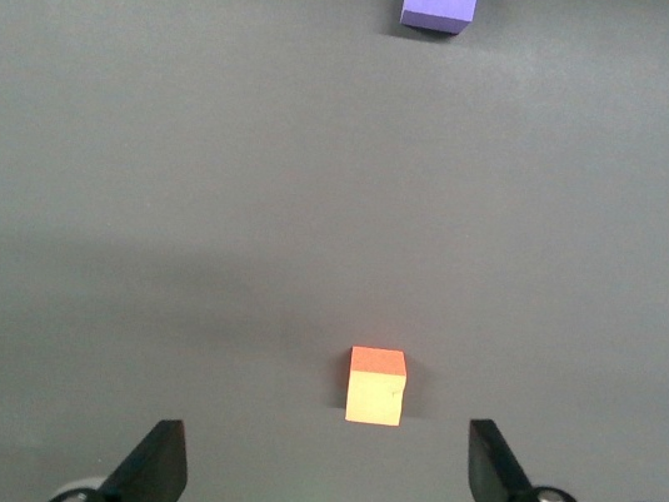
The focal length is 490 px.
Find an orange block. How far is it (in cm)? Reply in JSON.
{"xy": [378, 373], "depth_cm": 52.1}
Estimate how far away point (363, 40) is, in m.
0.487
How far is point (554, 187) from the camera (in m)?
0.519
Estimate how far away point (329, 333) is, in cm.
57.3
